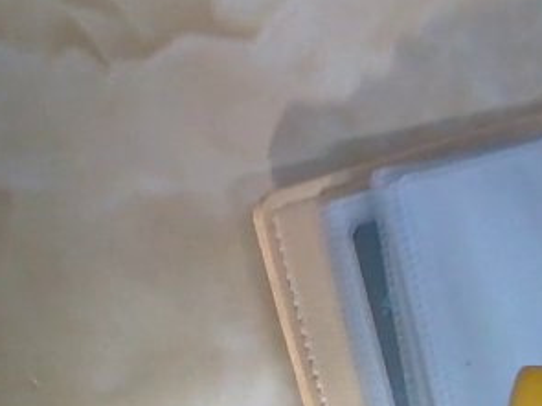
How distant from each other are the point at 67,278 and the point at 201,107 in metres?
0.046

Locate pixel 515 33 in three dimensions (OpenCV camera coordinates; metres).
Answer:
(0.065, -0.045, 0.195)

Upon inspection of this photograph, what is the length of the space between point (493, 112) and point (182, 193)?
87 mm

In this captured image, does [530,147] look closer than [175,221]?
No

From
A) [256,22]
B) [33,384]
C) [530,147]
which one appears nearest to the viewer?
[33,384]

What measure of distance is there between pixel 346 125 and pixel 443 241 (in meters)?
0.034

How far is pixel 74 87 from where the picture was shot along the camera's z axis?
0.477ft

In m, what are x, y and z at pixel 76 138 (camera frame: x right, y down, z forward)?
(-0.040, -0.013, 0.145)

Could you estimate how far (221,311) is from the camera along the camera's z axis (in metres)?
0.157

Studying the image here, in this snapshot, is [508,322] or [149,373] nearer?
[149,373]

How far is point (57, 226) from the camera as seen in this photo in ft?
0.470

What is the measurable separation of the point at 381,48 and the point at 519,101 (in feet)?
0.141

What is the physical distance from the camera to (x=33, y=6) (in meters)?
0.142

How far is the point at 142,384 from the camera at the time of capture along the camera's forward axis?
0.490ft

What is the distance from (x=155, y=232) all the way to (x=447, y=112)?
0.266 ft

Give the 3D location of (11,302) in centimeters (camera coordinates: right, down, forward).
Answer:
(-5.1, 1.9, 13.9)

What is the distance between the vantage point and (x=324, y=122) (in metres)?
0.170

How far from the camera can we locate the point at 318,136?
169 millimetres

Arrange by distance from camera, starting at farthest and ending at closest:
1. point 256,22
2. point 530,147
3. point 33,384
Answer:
point 530,147 > point 256,22 > point 33,384

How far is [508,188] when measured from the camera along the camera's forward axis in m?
0.184

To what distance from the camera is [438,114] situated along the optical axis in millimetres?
183

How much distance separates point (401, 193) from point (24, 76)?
0.086 meters

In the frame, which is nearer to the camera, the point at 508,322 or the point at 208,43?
the point at 208,43
